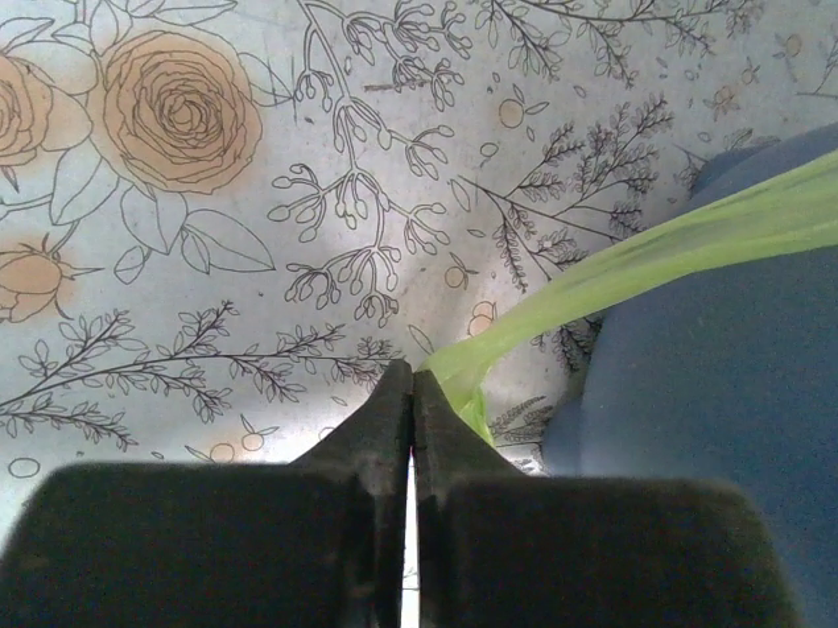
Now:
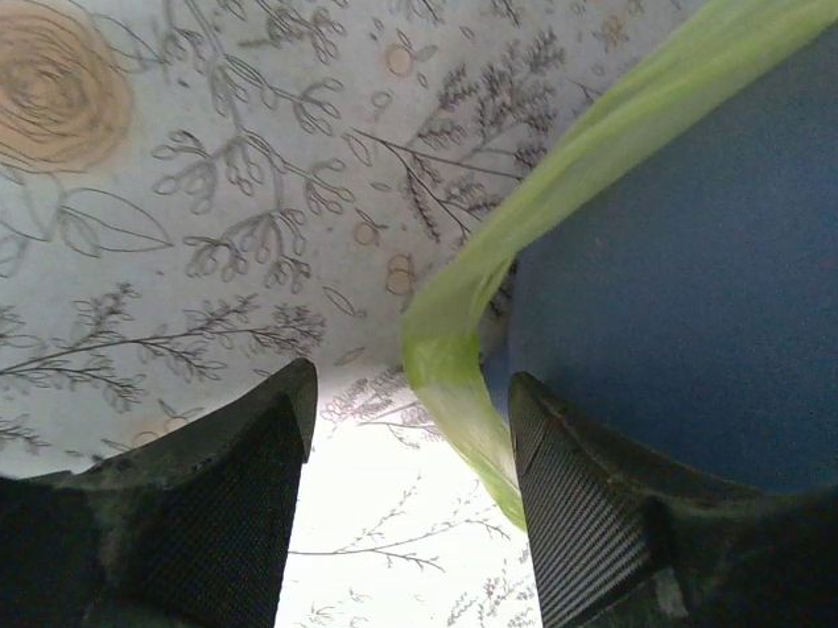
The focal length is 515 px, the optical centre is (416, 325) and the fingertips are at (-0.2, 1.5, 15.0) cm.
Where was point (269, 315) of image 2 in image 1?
[354, 346]
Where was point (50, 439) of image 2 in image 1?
[139, 439]
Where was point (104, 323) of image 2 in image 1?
[204, 336]
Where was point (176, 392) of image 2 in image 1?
[257, 409]
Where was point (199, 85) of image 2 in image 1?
[323, 122]
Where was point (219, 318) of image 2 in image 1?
[307, 343]
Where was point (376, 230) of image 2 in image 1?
[466, 274]
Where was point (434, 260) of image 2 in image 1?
[517, 310]
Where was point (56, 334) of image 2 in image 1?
[160, 341]
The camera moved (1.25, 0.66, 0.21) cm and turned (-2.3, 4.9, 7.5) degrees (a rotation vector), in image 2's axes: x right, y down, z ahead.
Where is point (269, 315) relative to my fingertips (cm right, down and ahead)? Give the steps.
Match in image 1: (354, 346)
Lens distortion: small
With the camera's turn undone = (354, 346) rotated by (2.3, -4.9, -7.5) degrees = (311, 336)
Disparity in x = 311 - 269 = 42 px
Pixels from centre = 311 - 416 = -105 px
Depth = (focal length × move right - pixels from centre × move ahead) / disparity = (515 × 1.25 - (-105) × 0.21) / 42 = (643.75 - (-22.05)) / 42 = 665.8 / 42 = 15.9 cm
Right of the camera = (x - centre x) × depth / focal length = (269 - 416) × 15.9 / 515 = -4.5 cm
Down from the camera = (y - centre y) × depth / focal length = (315 - 325) × 15.9 / 515 = -0.3 cm
From the fingertips = (right, down, depth) - fingertips = (-4.5, -0.3, 15.9) - (-0.2, 1.5, 15.0) = (-4.3, -1.8, 0.9) cm
Between the fingers? no
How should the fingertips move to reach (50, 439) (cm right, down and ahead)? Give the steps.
Match in image 1: (139, 439)
Lens distortion: small
With the camera's turn undone = (139, 439) rotated by (2.3, -4.9, -7.5) degrees = (100, 462)
Disparity in x = 100 - 50 = 50 px
Pixels from centre = 100 - 416 = -316 px
Depth = (focal length × move right - pixels from centre × move ahead) / disparity = (515 × 1.25 - (-316) × 0.21) / 50 = (643.75 - (-66.36)) / 50 = 710.11 / 50 = 14.2 cm
Right of the camera ≈ -10.3 cm
Down from the camera ≈ 3.2 cm
From the fingertips = (right, down, depth) - fingertips = (-10.3, 3.2, 14.2) - (-0.2, 1.5, 15.0) = (-10.1, 1.7, -0.8) cm
Between the fingers? no
